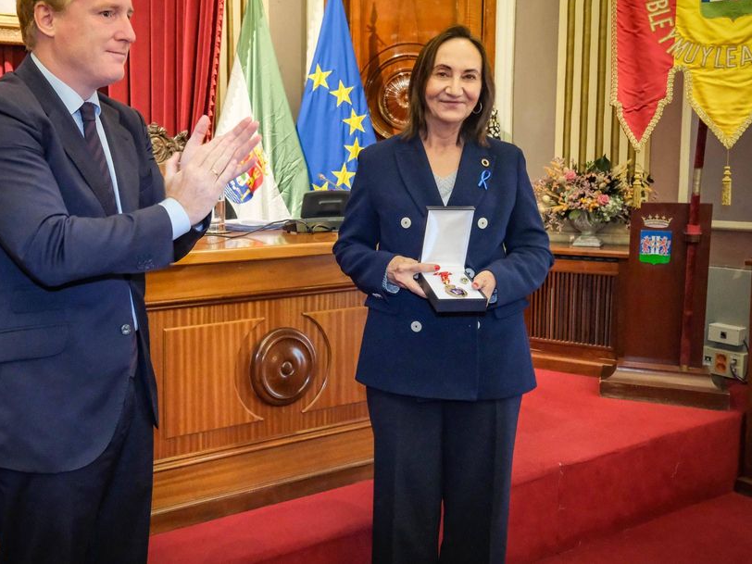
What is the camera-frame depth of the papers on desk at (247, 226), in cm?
289.9
